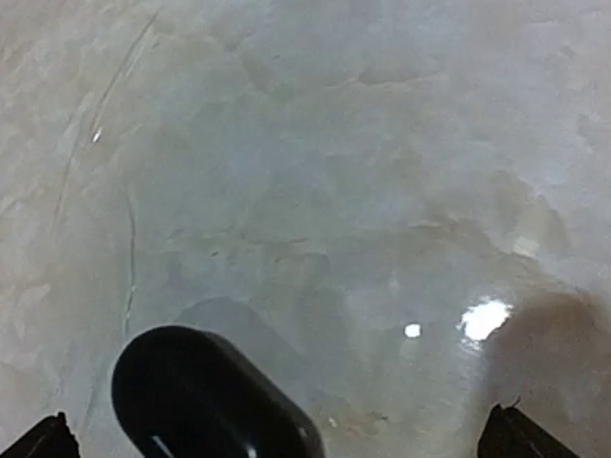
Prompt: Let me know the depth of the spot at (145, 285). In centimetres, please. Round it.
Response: It's roughly 18cm from the lens.

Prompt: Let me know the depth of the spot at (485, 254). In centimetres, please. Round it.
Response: It's roughly 14cm from the lens.

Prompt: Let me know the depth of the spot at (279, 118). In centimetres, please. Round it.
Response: It's roughly 17cm from the lens.

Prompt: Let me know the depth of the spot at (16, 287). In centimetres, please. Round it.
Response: It's roughly 20cm from the lens.

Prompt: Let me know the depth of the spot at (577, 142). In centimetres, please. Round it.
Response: It's roughly 13cm from the lens.

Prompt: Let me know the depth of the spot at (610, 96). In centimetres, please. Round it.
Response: It's roughly 13cm from the lens.

